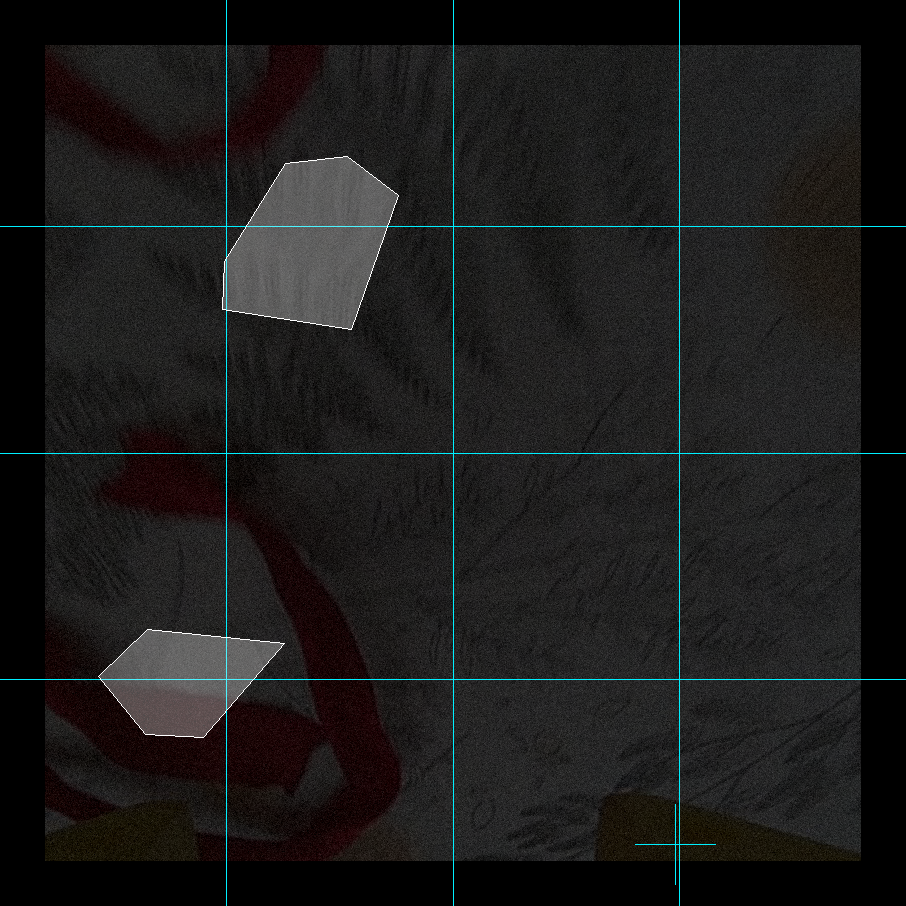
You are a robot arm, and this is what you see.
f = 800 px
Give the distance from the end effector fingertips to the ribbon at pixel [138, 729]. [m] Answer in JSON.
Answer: {"estimate_m": 0.112}
